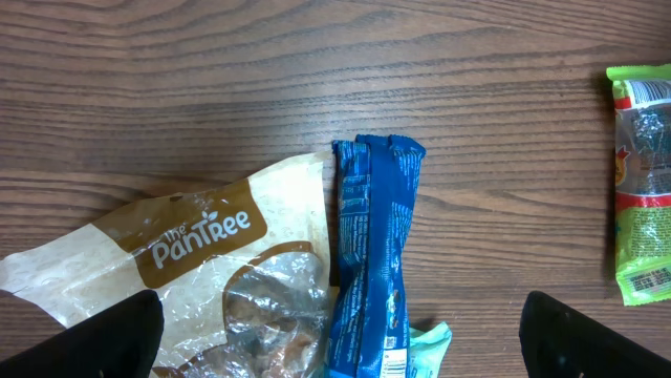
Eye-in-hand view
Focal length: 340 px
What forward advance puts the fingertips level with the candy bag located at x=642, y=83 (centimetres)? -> It's 18.9 cm.
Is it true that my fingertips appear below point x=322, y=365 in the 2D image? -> No.
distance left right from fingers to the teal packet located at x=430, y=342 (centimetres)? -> About 6.5 cm right.
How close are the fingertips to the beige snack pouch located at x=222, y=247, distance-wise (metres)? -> Estimated at 0.109 m.
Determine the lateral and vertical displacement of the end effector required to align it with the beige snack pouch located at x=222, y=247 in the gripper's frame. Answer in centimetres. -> Move the gripper 6.2 cm left and 3.7 cm down.
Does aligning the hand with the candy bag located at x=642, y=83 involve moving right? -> Yes
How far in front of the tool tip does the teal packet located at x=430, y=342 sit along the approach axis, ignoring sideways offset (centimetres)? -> 9.4 cm.
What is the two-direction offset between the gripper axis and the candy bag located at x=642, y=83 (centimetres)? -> Aligning the claw with the candy bag located at x=642, y=83 in the gripper's frame takes 22.6 cm right and 3.3 cm up.
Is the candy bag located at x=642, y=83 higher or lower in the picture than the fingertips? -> In the picture, the candy bag located at x=642, y=83 appears higher than the fingertips.
